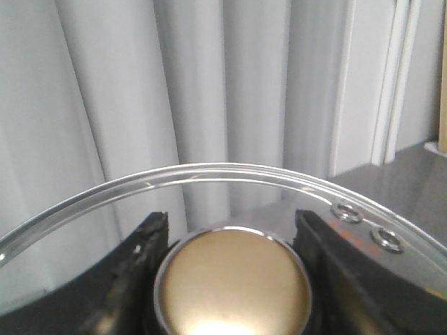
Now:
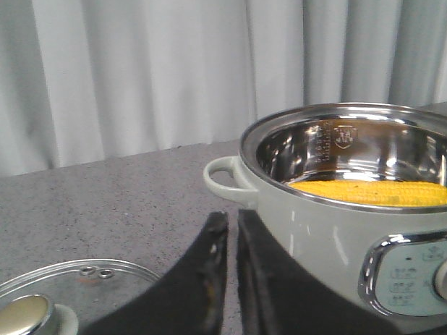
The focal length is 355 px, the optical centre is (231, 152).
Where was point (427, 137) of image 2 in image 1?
out of view
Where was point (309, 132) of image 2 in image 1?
out of view
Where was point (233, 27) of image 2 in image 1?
[68, 123]
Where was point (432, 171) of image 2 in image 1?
out of view
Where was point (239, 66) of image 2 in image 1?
[84, 172]
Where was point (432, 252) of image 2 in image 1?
out of view
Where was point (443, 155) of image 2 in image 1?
out of view
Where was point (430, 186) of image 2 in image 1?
out of view
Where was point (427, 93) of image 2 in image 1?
[322, 167]
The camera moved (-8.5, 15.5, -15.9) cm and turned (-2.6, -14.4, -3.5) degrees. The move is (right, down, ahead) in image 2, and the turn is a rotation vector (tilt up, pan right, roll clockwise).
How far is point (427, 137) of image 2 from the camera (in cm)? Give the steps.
In image 1: out of view, so can't triangulate
Depth ≈ 39.4 cm
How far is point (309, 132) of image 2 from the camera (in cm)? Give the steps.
In image 1: out of view, so can't triangulate
Depth ≈ 43.6 cm
